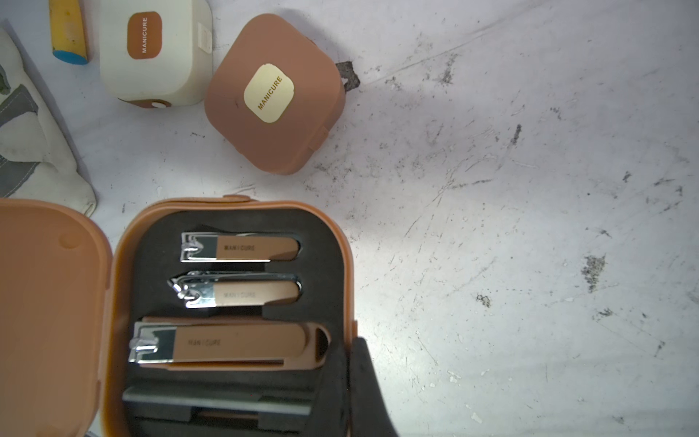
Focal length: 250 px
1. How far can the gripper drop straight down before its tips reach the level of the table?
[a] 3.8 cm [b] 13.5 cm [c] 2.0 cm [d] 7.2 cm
b
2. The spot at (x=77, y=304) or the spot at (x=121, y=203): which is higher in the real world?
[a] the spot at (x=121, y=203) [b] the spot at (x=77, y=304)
b
